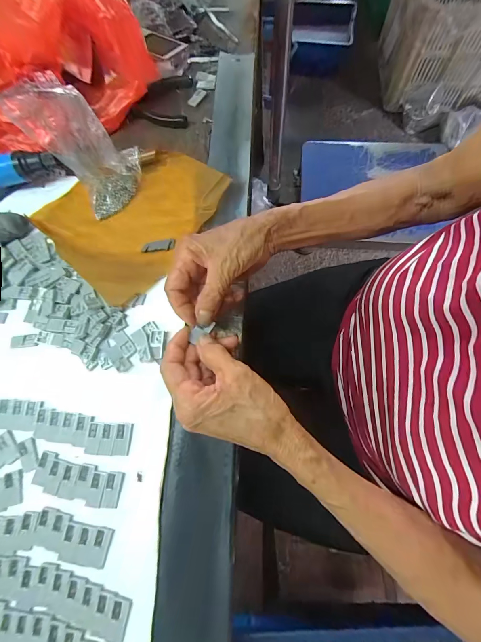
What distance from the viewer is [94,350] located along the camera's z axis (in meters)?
0.310

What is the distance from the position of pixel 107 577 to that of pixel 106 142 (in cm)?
42.5

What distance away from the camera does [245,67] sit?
42.9cm

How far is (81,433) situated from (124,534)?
3.71 inches

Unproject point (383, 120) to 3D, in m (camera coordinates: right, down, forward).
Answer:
(0.657, -0.922, 1.293)

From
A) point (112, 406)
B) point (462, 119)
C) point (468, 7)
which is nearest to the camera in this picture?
point (112, 406)

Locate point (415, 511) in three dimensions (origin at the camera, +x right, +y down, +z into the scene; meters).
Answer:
(0.133, 0.142, 0.232)

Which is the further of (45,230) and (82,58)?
(82,58)

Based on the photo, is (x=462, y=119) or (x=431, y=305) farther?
(x=462, y=119)

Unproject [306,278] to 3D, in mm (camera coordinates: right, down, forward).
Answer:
(104, -69, 466)

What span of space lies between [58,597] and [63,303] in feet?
0.826

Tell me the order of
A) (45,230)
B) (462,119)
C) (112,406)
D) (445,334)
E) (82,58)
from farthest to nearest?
(462,119), (82,58), (45,230), (112,406), (445,334)

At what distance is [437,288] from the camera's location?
227 millimetres

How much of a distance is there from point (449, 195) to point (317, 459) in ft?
0.887

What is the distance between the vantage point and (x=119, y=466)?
0.940ft

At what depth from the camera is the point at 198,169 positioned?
35.3 cm

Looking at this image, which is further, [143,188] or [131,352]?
[143,188]

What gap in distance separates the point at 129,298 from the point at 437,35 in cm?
137.0

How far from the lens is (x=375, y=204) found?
0.981 ft

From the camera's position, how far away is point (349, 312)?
0.352 m

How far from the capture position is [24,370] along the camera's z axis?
321 millimetres

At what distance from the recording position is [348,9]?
50.88 inches

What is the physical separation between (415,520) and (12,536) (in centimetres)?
32.6
